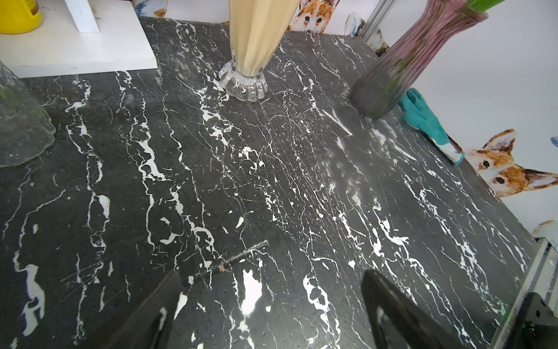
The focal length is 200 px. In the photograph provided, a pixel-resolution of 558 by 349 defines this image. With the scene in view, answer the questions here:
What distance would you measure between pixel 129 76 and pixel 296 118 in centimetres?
27.7

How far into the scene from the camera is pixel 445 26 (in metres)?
0.32

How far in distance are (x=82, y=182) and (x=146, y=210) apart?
7.3 centimetres

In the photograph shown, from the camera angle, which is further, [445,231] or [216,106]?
[445,231]

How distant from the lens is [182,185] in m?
0.25

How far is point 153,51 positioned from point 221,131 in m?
0.19

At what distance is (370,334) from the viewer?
24.0 centimetres

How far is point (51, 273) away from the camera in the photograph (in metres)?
0.18

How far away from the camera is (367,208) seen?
0.33 metres

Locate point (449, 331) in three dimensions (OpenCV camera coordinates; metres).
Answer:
(0.250, 0.214, 0.275)

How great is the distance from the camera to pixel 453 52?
1.826 ft

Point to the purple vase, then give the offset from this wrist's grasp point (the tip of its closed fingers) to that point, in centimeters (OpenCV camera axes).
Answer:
(407,60), offset (25.9, -24.7, 27.9)

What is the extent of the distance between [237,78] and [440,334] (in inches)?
14.09

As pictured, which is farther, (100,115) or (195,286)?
(100,115)

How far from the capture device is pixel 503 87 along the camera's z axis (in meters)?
0.49

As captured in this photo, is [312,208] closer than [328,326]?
No

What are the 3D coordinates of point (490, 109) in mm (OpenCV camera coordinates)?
(570, -148, 510)

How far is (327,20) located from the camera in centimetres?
59.8
